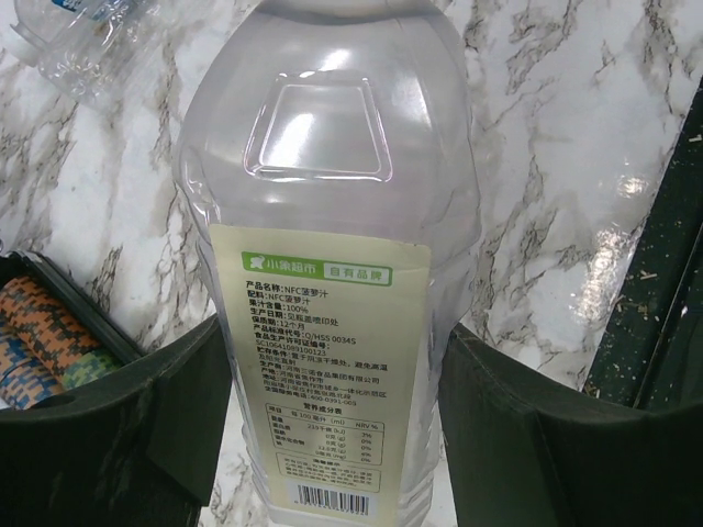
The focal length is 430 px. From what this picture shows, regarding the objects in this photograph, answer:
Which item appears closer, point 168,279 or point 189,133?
point 189,133

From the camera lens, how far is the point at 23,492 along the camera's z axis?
0.180ft

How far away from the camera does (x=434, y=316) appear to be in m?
0.107

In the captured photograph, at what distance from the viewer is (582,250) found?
11.32 inches

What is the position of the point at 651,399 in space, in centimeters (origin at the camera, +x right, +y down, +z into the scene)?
(18.8, 8.2, 26.9)

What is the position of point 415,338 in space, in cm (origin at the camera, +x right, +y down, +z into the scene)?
(1.5, 1.7, 10.6)

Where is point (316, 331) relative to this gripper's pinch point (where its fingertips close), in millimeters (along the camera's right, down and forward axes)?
(-3, -3, -40)

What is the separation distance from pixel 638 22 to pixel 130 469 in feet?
1.277

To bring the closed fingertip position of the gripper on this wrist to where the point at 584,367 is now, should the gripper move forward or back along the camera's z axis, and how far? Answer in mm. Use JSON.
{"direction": "forward", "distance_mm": 128}

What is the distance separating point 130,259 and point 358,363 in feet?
1.066

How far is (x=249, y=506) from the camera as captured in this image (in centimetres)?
31.6

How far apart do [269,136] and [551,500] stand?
0.082 metres

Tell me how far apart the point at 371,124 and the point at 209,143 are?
0.036m

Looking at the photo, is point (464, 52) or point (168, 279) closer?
point (464, 52)

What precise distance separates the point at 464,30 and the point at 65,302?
0.378 meters

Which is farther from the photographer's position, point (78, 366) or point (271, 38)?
point (78, 366)

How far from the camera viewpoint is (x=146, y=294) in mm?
362

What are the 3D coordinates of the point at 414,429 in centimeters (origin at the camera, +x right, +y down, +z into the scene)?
(1.8, 4.9, 12.9)

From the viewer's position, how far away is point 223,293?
0.108 metres

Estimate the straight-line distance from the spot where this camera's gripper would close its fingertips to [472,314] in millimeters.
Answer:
174

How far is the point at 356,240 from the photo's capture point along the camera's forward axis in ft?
0.305

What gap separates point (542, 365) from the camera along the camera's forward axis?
0.284 m

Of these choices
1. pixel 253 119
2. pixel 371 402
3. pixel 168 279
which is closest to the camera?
pixel 253 119

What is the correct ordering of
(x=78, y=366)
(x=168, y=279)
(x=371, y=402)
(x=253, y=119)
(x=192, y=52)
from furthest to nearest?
(x=192, y=52) > (x=168, y=279) > (x=78, y=366) > (x=371, y=402) > (x=253, y=119)

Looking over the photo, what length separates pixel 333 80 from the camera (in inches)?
3.51

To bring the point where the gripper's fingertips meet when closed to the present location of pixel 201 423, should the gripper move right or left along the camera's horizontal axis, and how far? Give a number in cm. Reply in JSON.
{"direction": "left", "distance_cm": 3.2}

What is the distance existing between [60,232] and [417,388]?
0.404m
